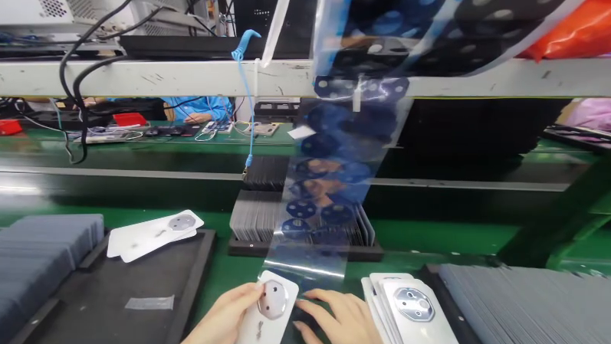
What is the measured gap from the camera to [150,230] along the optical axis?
0.48 meters

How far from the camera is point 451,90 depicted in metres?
0.31

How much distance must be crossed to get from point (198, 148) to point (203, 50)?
0.91m

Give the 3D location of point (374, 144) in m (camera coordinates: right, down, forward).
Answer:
(0.087, -0.048, 0.340)

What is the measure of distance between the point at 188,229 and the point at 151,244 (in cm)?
7.8

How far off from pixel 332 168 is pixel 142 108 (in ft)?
6.12

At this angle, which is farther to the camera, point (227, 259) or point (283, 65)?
point (227, 259)

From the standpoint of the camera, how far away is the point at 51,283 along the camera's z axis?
0.36 metres

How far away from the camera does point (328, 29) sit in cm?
15.4

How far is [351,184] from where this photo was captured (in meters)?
0.39

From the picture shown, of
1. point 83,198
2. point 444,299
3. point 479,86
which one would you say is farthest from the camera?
point 83,198

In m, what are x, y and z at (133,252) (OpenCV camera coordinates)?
(-0.330, 0.206, 0.432)

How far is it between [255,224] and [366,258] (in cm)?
23.4

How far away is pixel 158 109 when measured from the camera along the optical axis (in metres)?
1.70

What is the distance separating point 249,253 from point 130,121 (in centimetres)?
116.2

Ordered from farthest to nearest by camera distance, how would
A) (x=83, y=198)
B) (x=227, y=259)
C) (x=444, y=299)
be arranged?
1. (x=83, y=198)
2. (x=227, y=259)
3. (x=444, y=299)

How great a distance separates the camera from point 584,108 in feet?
5.40

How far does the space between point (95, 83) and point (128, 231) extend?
0.40 metres

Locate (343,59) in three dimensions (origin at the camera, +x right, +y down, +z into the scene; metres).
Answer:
(0.026, -0.109, 0.181)

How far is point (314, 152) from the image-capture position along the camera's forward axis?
342 millimetres

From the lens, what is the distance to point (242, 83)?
0.918 ft

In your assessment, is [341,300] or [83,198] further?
[83,198]

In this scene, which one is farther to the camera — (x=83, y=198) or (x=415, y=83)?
(x=83, y=198)
